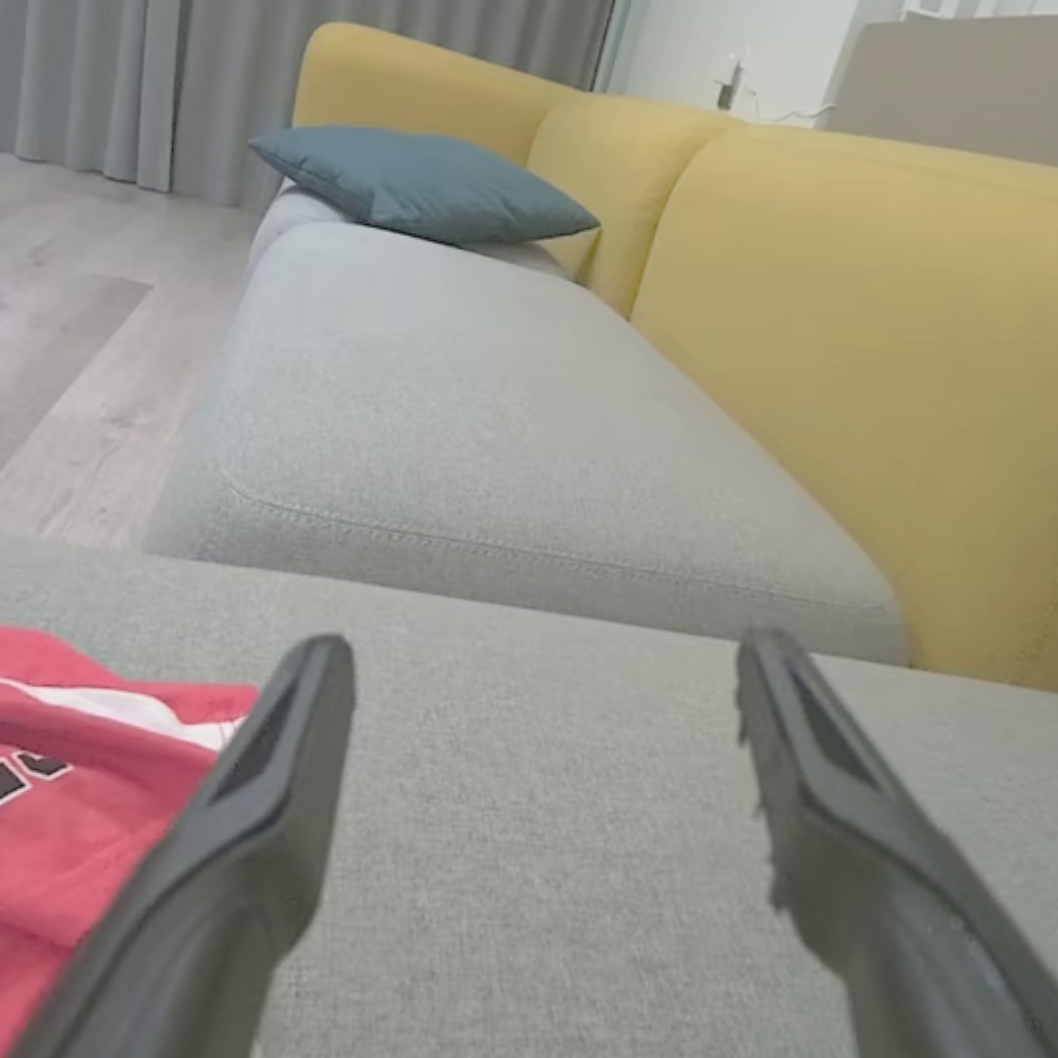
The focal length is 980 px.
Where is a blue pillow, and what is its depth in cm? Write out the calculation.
Position in the image: (426, 188)
Edge pixels: (254, 151), (595, 219)
Apparent size = sqrt((595 - 254)^2 + (219 - 151)^2) = 348 px
Physical size ≈ 63.5 cm
Depth = focal length * physical size / apparent size = 980 * 63.5 / 348 = 178.8 cm
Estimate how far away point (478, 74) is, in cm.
266.3
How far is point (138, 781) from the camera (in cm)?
27.9
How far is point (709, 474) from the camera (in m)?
0.817
